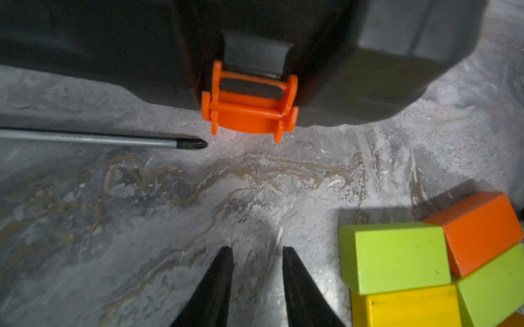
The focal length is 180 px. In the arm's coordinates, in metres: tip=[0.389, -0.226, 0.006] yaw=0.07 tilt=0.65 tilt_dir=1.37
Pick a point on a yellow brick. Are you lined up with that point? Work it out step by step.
Yellow brick: at (423, 307)
Going straight down, the gripper lands at: (258, 258)
Offset right in the picture: about 0.086 m
Offset up in the picture: about -0.025 m
Picture right, in the arm's axes = (cos(yaw), sin(yaw)) = (cos(0.07), sin(0.07)) = (0.998, 0.070)
Picture up, in the arm's axes = (-sin(yaw), cos(yaw)) = (-0.070, 0.998)
Move = offset right * picture right + offset up * picture up = 0.086 * (0.998, 0.070) + (-0.025) * (-0.070, 0.998) = (0.088, -0.019) m
Goal = tip + move = (0.389, -0.226) + (0.088, -0.019) = (0.477, -0.245) m
Distance to move = sqrt(0.088^2 + (-0.019)^2) = 0.090 m
Lined up (within 0.02 m)? 0.090 >= 0.02, so no
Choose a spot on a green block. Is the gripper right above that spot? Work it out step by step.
Green block: at (393, 257)
Going straight down, the gripper lands at: (258, 258)
Offset right in the picture: about 0.070 m
Offset up in the picture: about 0.000 m
Picture right, in the arm's axes = (cos(yaw), sin(yaw)) = (cos(0.07), sin(0.07)) = (0.998, 0.070)
Picture up, in the arm's axes = (-sin(yaw), cos(yaw)) = (-0.070, 0.998)
Move = offset right * picture right + offset up * picture up = 0.070 * (0.998, 0.070) + 0.000 * (-0.070, 0.998) = (0.070, 0.005) m
Goal = tip + move = (0.389, -0.226) + (0.070, 0.005) = (0.459, -0.221) m
Distance to move = sqrt(0.070^2 + 0.005^2) = 0.070 m
Lined up (within 0.02 m)? 0.070 >= 0.02, so no
